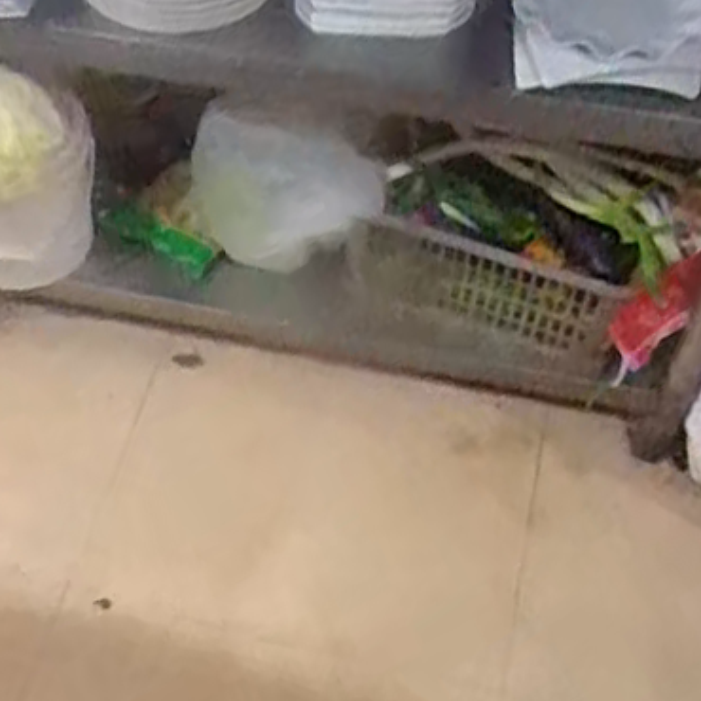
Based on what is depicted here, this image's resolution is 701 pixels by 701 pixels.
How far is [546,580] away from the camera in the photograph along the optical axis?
5.315ft

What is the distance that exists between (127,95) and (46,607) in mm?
713

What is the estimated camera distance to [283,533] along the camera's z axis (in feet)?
5.307

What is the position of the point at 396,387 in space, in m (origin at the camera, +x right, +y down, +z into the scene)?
(0.068, 0.056, 1.681)

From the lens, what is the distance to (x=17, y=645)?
4.831ft

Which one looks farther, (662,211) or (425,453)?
(425,453)

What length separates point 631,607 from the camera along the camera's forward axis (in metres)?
1.612

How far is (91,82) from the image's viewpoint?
1461mm

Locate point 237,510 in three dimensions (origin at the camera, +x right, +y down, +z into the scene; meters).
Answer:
(-0.167, 0.238, 1.632)

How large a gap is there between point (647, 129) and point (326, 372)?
0.562m

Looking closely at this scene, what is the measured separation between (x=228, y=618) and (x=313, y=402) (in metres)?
0.357

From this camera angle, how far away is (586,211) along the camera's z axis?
5.078 ft

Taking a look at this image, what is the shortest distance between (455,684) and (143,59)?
932 mm

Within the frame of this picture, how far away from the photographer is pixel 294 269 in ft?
5.499

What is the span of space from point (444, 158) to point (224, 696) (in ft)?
2.633

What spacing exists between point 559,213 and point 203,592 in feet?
2.361

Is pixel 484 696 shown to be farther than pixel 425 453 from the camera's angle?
No

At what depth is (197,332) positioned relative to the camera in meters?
1.737

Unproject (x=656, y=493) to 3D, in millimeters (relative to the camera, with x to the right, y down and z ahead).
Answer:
(437, 208, 1634)

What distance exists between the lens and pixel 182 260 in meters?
1.719
